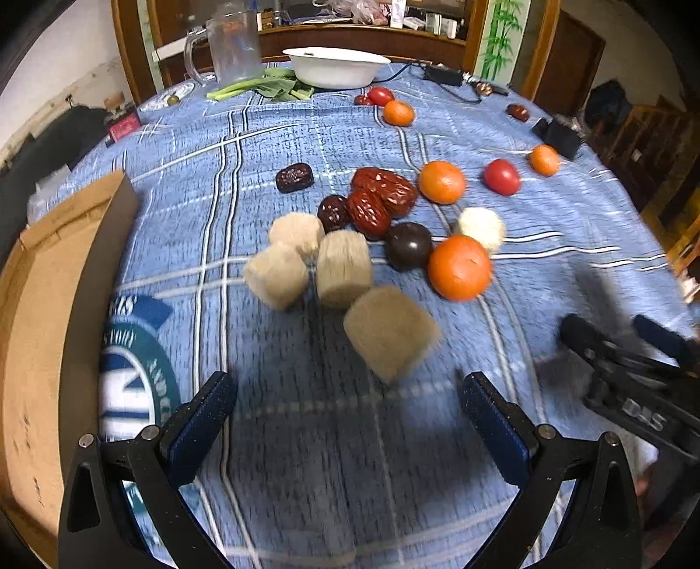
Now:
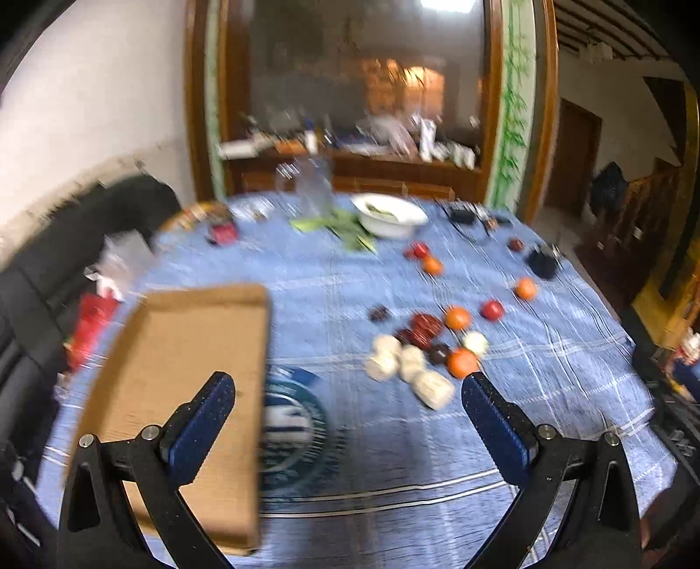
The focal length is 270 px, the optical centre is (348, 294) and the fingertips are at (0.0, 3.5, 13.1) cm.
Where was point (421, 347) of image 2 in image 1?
[368, 231]
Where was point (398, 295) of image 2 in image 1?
[337, 148]
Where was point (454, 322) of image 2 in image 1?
[436, 187]
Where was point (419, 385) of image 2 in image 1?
[360, 323]
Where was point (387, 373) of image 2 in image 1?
[287, 289]
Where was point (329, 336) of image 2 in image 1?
[206, 228]
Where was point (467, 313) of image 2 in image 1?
[460, 174]
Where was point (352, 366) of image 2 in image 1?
[229, 278]
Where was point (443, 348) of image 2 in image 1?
[417, 233]
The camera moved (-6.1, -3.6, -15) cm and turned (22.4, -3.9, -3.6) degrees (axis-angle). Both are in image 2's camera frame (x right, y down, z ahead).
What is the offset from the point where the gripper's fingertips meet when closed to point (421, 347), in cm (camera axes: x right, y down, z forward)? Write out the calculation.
Match in image 1: (368, 231)
Lens distortion: too large to triangulate
Depth by eye ≈ 29.3 cm
Right of the camera ≈ 8.2 cm
Down from the camera ≈ 5.9 cm
Offset = (right, down, depth) − fingertips = (8.2, 5.9, 29.3) − (0.0, 3.5, 13.1) = (8.2, 2.4, 16.2) cm
Between the fingers? no
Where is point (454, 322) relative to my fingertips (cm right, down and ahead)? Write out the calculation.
Match in image 1: (436, 187)
Lens distortion: too large to triangulate
Depth by eye ≈ 32.1 cm
Right of the camera ≈ 13.3 cm
Down from the camera ≈ 3.5 cm
Offset = (right, down, depth) − fingertips = (13.3, 3.5, 32.1) − (0.0, 3.5, 13.1) = (13.3, 0.0, 19.0) cm
Between the fingers? no
